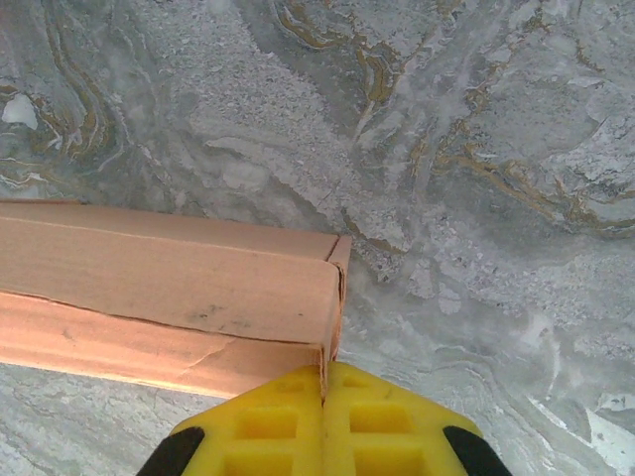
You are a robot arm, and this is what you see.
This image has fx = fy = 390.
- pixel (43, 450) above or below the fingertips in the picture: Below.
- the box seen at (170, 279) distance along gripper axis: 1.8 centimetres.
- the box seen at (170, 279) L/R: Left.
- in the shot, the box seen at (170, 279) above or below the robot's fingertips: Above.
